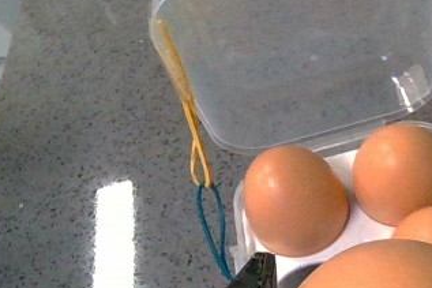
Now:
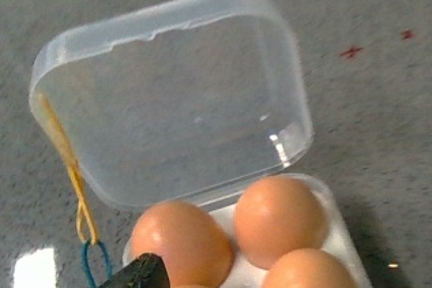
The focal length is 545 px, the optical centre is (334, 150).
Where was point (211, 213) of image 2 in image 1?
[327, 160]
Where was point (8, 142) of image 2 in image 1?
[106, 76]
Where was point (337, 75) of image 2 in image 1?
out of view
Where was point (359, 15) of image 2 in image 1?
out of view
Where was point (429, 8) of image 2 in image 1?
out of view
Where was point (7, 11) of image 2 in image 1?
out of view
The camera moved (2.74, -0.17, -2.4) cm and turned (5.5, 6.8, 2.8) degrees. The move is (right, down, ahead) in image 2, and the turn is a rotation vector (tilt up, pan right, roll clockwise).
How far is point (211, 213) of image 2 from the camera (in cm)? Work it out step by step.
Same point in image 1: (327, 160)
Lens distortion: small
Corrected for the turn = (327, 160) rotated by (-5.5, -6.8, -2.8) degrees = (263, 215)
Parallax in x = 263 − 211 = 52 px
Pixels from centre = 263 − 334 = -71 px
Depth = (focal length × move right − pixels from centre × move ahead) ÷ parallax = (545 × 2.74 − (-71) × (-2.4)) ÷ 52 = (1493.3 − 170.4) ÷ 52 = 1322.9 ÷ 52 = 25.4 cm
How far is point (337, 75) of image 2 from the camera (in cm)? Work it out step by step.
Same point in image 1: out of view, so can't triangulate
Depth ≈ 39.1 cm
